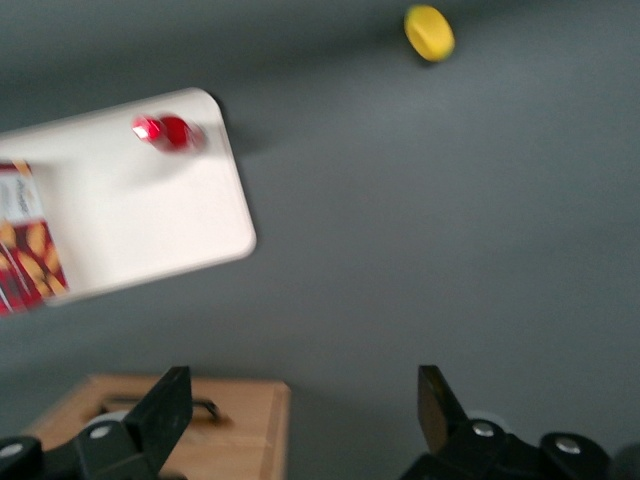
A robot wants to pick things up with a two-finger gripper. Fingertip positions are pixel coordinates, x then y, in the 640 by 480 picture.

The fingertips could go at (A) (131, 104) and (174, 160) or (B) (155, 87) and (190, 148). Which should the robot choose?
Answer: A

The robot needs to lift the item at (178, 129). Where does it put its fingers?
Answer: [[144, 101], [172, 160]]

